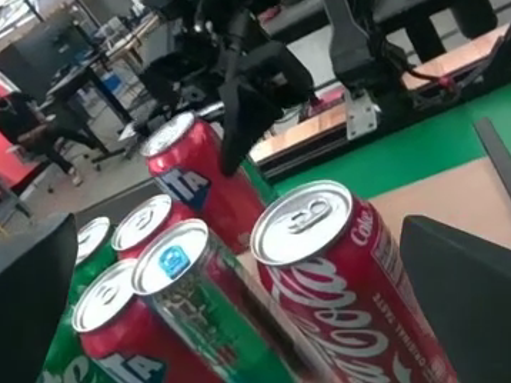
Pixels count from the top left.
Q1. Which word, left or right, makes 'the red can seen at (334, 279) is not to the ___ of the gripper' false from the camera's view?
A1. right

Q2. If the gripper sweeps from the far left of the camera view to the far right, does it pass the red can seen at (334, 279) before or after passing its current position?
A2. after

